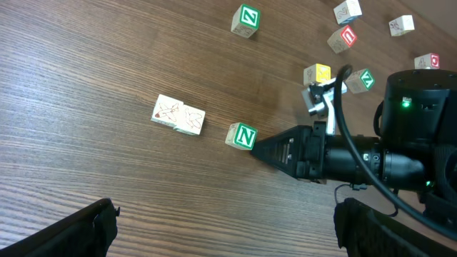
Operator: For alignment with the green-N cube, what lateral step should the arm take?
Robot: 1.8 cm to the right
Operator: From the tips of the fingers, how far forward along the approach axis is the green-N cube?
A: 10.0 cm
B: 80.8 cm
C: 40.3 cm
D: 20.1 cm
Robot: D
